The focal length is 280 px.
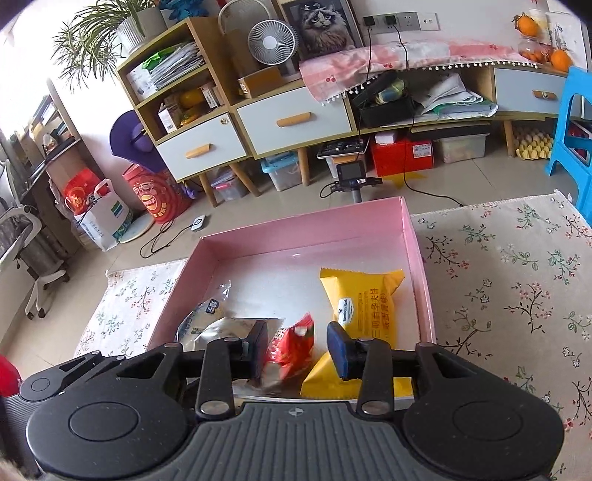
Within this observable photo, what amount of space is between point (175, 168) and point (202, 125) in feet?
0.81

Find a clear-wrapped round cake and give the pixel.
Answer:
(199, 318)

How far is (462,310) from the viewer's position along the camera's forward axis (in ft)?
0.67

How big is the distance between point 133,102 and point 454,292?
47.32 inches

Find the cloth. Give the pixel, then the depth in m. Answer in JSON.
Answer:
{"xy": [518, 277], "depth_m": 0.199}

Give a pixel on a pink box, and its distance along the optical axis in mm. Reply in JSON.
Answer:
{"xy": [296, 218], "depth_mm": 297}

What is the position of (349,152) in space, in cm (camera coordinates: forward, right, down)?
(90.2, 18.4, -38.3)

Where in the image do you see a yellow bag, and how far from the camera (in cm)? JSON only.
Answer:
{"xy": [366, 299], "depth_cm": 19.0}

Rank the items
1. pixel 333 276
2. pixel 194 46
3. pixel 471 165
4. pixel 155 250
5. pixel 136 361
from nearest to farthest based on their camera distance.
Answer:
pixel 136 361 < pixel 333 276 < pixel 194 46 < pixel 471 165 < pixel 155 250

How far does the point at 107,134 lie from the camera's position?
3.895 ft

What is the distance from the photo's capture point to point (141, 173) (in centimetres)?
112.5

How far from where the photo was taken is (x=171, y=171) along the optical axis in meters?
1.04

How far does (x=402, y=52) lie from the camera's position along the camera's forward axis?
645 mm

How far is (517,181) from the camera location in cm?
70.9

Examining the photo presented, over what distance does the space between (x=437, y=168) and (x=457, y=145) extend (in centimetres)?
12.7

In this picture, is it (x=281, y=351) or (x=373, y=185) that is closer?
(x=281, y=351)

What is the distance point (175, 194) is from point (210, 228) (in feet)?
1.15

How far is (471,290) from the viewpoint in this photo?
212mm

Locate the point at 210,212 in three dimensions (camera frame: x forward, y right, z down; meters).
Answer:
(1.199, -0.395, -0.223)

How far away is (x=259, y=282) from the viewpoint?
0.31 meters

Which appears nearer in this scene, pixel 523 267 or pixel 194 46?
pixel 523 267

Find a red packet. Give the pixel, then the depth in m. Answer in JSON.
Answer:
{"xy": [288, 347], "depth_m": 0.193}
